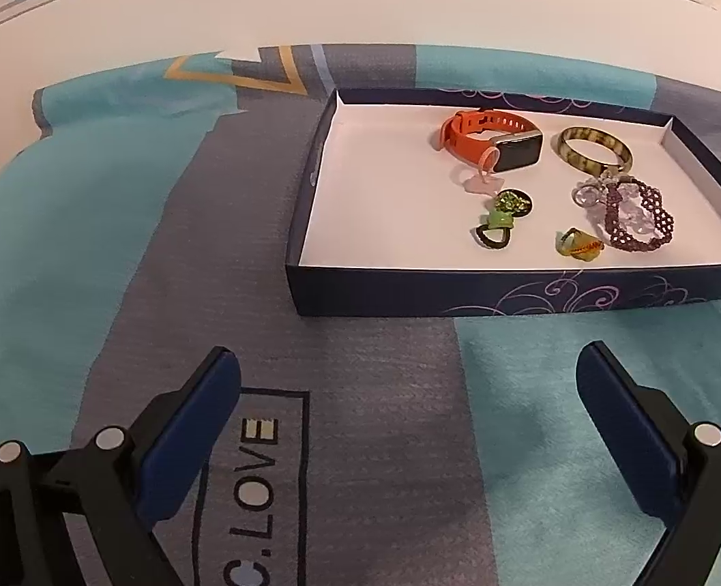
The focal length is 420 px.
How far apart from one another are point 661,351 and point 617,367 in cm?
10.9

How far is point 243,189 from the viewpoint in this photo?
0.830 ft

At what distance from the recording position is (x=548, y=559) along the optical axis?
0.11m

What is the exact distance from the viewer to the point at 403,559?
0.12 m

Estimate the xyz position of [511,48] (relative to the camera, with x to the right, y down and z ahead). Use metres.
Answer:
(0.138, -0.224, 0.321)

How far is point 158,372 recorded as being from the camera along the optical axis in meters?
0.17

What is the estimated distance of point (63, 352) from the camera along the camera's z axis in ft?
0.57

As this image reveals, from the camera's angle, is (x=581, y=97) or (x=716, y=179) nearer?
(x=716, y=179)

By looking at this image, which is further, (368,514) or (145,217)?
(145,217)

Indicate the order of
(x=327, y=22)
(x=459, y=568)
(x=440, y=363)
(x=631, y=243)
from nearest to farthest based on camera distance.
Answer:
(x=459, y=568), (x=440, y=363), (x=631, y=243), (x=327, y=22)

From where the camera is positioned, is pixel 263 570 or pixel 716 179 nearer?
pixel 263 570

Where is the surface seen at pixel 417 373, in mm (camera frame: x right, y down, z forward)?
(23, 33, 169)

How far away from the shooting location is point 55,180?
0.28 metres

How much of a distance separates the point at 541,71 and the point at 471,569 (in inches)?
14.90

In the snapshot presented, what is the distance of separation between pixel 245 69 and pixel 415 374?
31.2cm

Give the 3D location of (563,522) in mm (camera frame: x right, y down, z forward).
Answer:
(69, 86, 122)

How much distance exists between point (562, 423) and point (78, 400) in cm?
20.8

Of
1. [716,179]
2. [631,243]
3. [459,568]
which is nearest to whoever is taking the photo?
[459,568]

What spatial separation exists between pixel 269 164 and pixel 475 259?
0.15 metres

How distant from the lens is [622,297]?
17.1 centimetres

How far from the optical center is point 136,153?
29.8 cm

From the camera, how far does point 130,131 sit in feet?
1.08

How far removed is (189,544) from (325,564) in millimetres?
48
